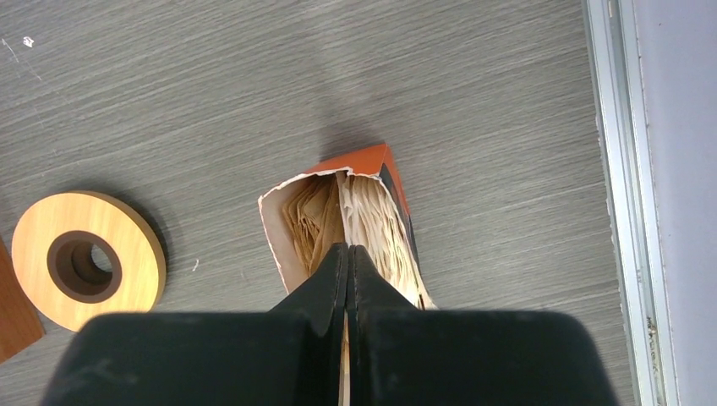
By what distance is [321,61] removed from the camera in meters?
0.26

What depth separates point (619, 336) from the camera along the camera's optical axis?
29.5 centimetres

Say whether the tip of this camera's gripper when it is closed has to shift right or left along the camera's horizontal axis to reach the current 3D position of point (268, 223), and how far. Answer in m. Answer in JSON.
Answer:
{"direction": "left", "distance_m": 0.034}

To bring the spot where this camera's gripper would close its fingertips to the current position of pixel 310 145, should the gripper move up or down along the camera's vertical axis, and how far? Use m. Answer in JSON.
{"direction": "up", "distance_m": 0.065}

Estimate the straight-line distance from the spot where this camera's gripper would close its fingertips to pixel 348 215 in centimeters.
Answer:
2.9

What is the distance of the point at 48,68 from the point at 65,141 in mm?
56

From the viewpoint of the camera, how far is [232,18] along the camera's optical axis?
0.857ft

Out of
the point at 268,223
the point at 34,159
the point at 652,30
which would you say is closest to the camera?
the point at 268,223

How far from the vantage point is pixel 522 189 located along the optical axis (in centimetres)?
27.4

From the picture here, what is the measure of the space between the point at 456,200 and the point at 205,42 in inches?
8.65

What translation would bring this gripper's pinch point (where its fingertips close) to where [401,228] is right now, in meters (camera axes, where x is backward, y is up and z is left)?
(-0.027, 0.008, -0.026)

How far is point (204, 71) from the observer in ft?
0.89

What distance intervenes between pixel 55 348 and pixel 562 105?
0.48 metres

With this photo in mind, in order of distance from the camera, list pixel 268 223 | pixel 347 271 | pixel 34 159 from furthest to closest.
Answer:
1. pixel 34 159
2. pixel 268 223
3. pixel 347 271

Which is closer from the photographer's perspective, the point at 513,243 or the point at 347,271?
the point at 347,271

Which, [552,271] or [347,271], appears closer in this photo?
[347,271]

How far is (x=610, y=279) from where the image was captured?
0.28 metres

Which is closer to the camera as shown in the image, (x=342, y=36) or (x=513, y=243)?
(x=342, y=36)

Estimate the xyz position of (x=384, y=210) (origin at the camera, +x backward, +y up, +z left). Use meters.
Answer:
(-0.176, -0.001, -0.014)

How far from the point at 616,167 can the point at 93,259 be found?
0.43 meters

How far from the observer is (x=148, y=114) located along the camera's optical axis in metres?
0.28

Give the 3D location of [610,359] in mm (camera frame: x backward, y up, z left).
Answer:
(-300, -126, -213)

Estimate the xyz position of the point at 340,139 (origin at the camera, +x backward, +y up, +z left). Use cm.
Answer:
(-27.5, 5.1, 1.0)

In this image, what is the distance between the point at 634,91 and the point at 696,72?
3.2cm

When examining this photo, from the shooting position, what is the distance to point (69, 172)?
0.30m

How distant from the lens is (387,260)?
0.573ft

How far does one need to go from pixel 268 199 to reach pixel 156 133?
0.599 ft
